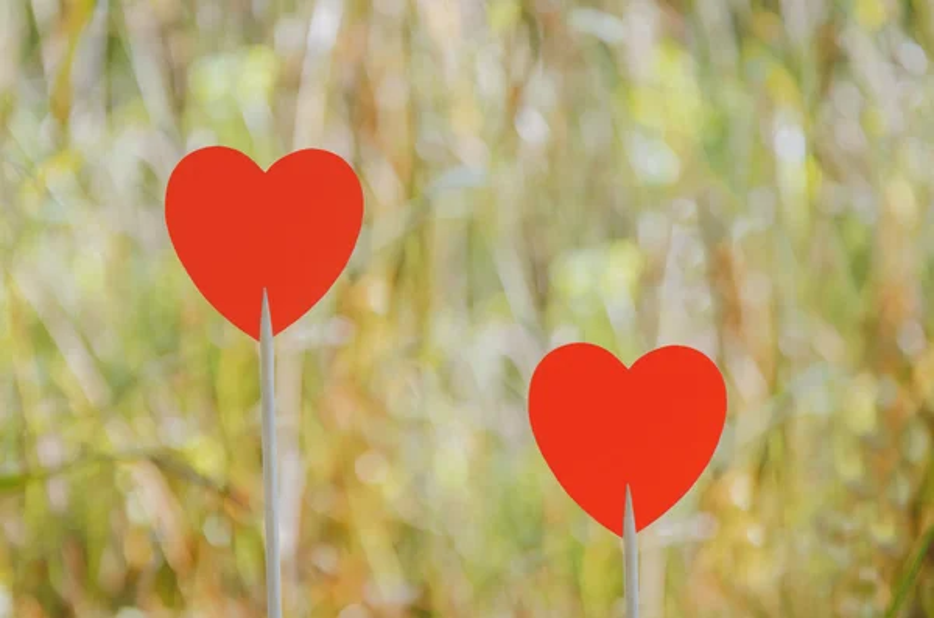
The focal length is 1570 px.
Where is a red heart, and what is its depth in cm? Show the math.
Position in the image: (263, 229)
Edge pixels: (167, 224), (358, 234)
Apparent span = √((358 - 167)² + (234 - 224)²) = 191 px
Physical span ≈ 3.3 cm
Depth = focal length × physical span / apparent span = 1570 × 3.3 / 191 = 27.1 cm
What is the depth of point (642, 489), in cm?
26.0
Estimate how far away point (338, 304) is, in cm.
35.6
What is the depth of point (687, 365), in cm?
25.7
